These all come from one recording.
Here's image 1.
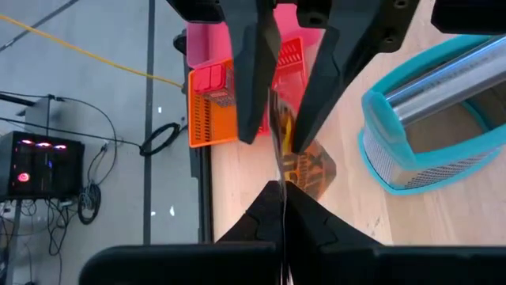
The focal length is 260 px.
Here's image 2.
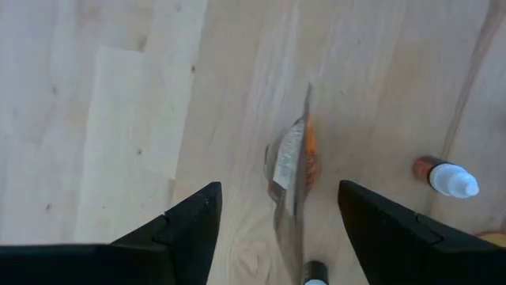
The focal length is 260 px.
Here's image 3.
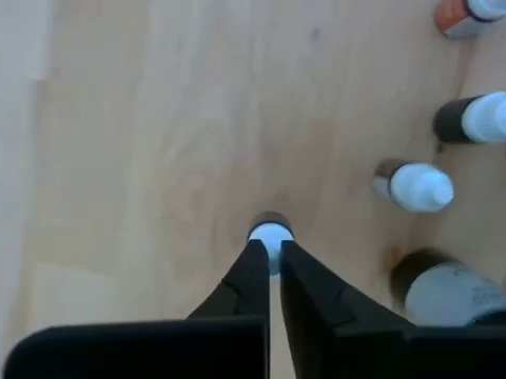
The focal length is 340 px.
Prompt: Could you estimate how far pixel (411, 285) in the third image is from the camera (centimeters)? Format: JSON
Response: {"value_cm": 15}

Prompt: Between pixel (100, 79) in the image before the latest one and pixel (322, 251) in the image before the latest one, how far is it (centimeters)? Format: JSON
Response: {"value_cm": 23}

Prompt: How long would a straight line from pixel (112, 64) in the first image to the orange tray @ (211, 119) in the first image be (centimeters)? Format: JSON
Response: {"value_cm": 202}

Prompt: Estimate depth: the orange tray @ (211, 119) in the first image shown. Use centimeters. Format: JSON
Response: {"value_cm": 51}

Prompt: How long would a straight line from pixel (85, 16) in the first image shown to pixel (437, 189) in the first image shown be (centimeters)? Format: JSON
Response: {"value_cm": 320}

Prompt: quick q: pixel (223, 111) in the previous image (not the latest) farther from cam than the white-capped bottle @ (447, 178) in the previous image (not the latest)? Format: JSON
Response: {"value": true}

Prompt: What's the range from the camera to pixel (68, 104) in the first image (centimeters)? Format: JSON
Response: {"value_cm": 237}

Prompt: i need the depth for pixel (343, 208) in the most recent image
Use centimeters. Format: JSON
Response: {"value_cm": 16}

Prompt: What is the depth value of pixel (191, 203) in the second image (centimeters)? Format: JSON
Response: {"value_cm": 8}

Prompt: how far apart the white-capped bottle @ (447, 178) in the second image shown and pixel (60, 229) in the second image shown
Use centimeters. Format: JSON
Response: {"value_cm": 32}

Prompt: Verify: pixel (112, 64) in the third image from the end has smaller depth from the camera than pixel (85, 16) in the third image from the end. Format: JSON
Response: {"value": true}

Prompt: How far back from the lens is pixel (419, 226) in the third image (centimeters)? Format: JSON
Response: {"value_cm": 16}

